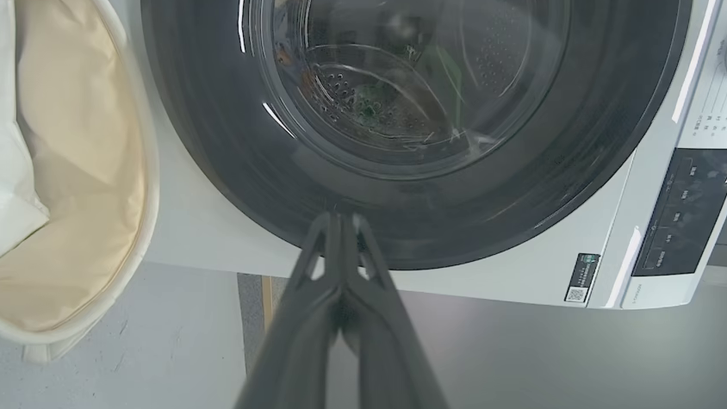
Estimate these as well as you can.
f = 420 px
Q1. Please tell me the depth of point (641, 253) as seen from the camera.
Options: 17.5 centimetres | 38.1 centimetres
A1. 38.1 centimetres

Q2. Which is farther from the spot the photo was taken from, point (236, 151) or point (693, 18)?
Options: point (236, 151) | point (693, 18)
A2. point (236, 151)

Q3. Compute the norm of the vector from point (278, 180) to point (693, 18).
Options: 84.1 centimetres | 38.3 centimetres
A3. 38.3 centimetres

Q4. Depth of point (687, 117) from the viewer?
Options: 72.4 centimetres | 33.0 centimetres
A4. 33.0 centimetres

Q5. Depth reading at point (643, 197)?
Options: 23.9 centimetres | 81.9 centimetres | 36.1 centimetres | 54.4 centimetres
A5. 36.1 centimetres

